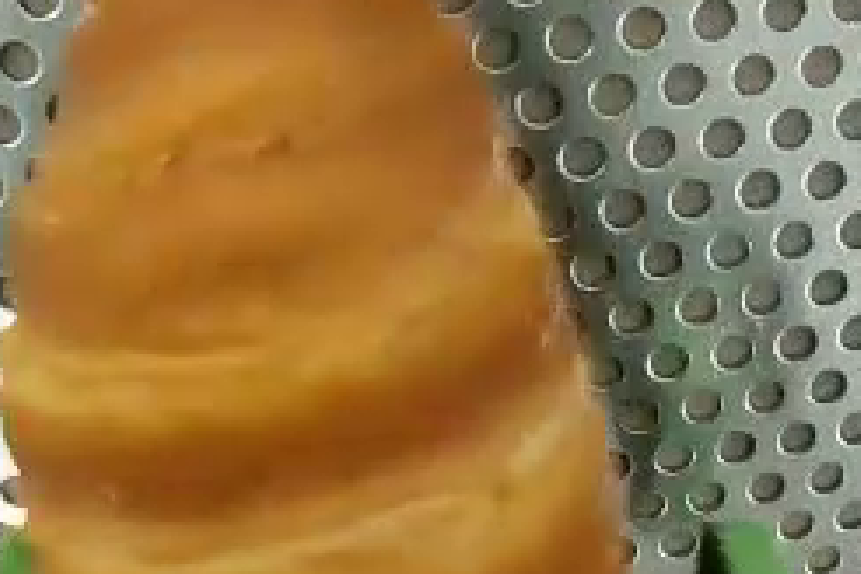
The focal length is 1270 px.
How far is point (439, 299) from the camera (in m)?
0.111
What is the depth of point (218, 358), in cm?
10.9
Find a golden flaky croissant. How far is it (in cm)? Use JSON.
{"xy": [306, 432], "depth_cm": 10.8}
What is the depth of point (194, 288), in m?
0.109
